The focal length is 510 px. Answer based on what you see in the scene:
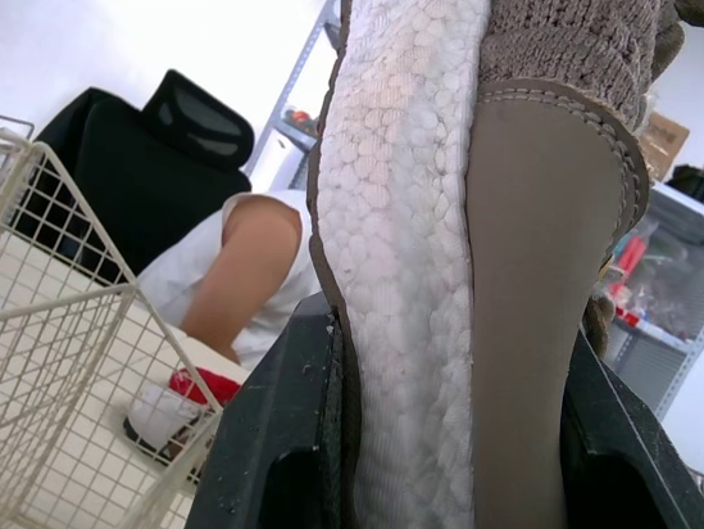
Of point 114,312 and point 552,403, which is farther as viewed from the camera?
point 114,312

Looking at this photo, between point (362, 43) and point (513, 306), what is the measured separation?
5.2 cm

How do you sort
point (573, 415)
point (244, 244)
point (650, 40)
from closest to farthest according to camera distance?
point (573, 415) < point (650, 40) < point (244, 244)

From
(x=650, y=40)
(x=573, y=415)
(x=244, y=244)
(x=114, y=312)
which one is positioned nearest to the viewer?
(x=573, y=415)

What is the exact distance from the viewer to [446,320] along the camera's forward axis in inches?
2.49

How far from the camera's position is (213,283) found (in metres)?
0.897

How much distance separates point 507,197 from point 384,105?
0.072 ft

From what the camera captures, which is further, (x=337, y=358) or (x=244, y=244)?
(x=244, y=244)

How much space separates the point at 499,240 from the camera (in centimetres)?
6.4

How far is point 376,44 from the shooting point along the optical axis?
82 millimetres

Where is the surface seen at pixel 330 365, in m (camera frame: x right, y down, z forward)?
(-0.003, 0.012, 0.063)

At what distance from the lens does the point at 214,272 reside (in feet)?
2.967

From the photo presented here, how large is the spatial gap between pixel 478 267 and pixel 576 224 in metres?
0.014

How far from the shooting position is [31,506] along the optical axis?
0.333 meters

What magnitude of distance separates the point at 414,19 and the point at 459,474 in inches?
2.60

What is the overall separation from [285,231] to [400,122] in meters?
0.860

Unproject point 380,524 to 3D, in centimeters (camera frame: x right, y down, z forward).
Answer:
(0.4, 3.3, 6.4)

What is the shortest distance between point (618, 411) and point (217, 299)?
87.2cm

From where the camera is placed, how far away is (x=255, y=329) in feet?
3.155

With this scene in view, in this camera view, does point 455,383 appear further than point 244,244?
No

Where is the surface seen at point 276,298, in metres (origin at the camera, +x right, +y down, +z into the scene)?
(-0.140, 0.063, 0.958)

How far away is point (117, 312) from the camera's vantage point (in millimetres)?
278

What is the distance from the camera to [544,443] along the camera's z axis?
5.9 cm
